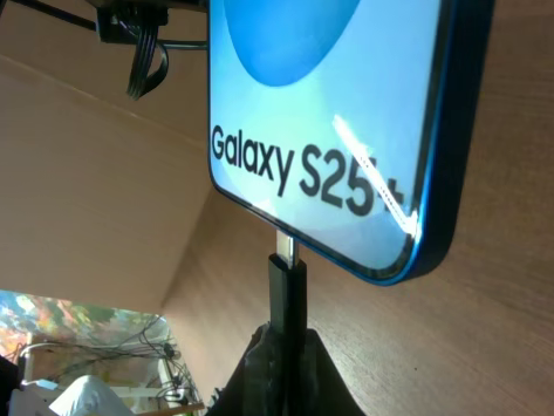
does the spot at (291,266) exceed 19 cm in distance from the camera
no
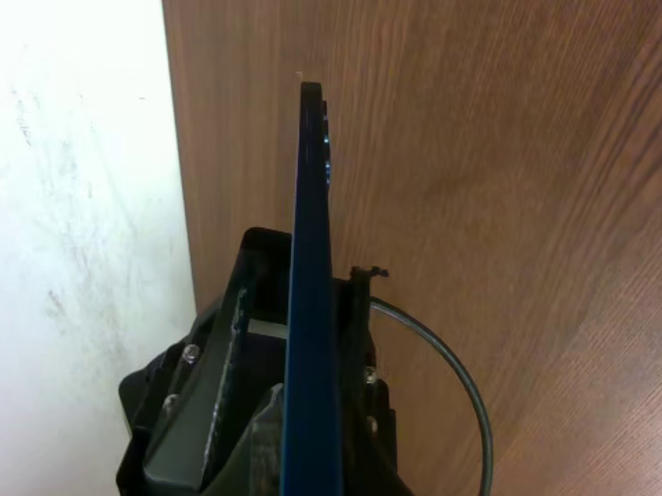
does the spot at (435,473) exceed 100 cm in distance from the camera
no
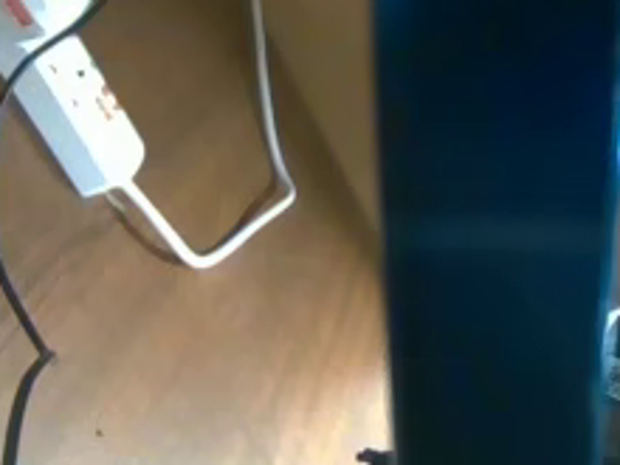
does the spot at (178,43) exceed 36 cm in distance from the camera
yes
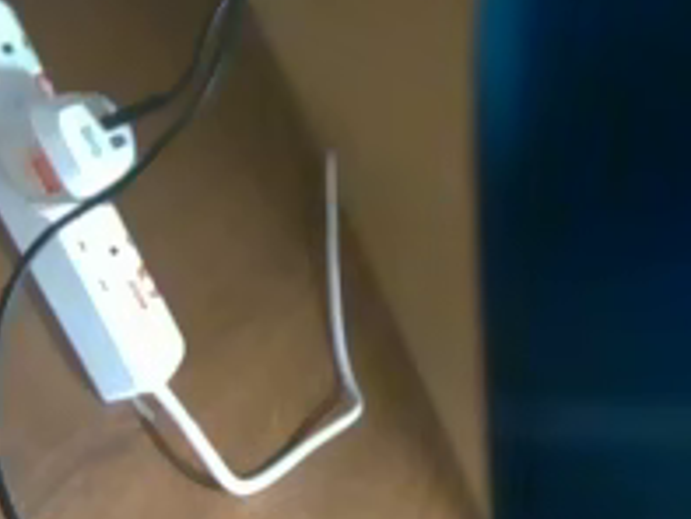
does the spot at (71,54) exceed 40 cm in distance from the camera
yes
